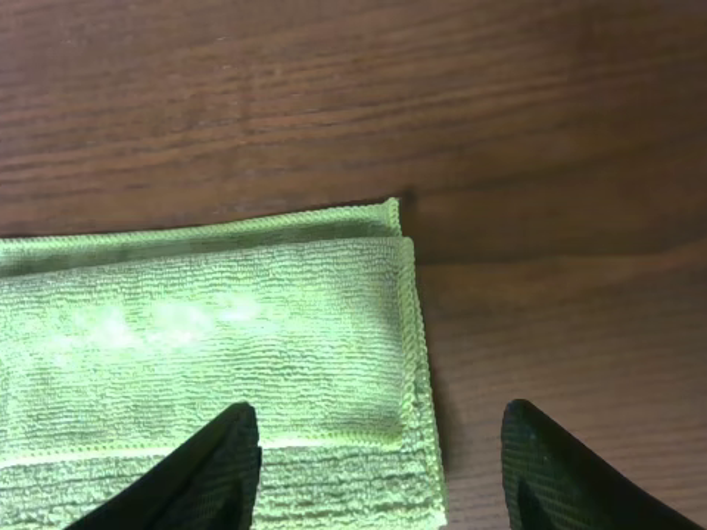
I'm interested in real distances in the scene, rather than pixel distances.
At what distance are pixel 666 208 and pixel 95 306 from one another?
207mm

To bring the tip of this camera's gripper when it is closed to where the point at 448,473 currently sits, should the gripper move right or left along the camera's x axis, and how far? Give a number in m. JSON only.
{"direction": "right", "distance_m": 0.030}

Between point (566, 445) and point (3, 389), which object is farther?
point (3, 389)

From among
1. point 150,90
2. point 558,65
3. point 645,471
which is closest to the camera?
point 645,471

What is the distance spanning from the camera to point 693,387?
0.529 ft

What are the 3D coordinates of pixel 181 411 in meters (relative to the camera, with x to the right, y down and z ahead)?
(-0.059, 0.050, 0.166)

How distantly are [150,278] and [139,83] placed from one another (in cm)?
9.5

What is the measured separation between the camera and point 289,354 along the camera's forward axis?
16.3cm

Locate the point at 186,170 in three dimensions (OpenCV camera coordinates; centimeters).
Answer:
(-6.8, -3.9, 19.8)

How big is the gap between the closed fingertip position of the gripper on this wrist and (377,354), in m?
0.06

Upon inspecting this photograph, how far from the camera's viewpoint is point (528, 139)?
0.18 meters

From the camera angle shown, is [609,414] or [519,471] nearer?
[519,471]

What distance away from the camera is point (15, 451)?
0.17m

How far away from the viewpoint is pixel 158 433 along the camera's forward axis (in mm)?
166

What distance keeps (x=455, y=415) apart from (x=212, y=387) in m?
0.09

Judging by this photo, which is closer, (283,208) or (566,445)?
(566,445)

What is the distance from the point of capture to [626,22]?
0.595 ft

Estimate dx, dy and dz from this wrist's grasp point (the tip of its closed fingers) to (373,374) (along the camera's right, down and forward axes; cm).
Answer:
(0.3, 0.1, 6.2)

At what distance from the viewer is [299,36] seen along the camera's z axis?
0.654 feet

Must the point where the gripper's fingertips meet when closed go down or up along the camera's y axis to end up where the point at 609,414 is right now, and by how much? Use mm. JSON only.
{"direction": "down", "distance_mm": 18}

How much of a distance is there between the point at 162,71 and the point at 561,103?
0.17m

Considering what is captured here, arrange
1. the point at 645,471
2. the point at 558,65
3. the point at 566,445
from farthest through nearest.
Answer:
the point at 558,65
the point at 645,471
the point at 566,445

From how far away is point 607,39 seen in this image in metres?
0.18

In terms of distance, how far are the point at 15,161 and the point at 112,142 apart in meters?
0.04

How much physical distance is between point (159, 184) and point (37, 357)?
7.7cm

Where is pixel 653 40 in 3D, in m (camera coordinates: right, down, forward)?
(0.117, -0.088, 0.179)

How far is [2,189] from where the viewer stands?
0.681 ft
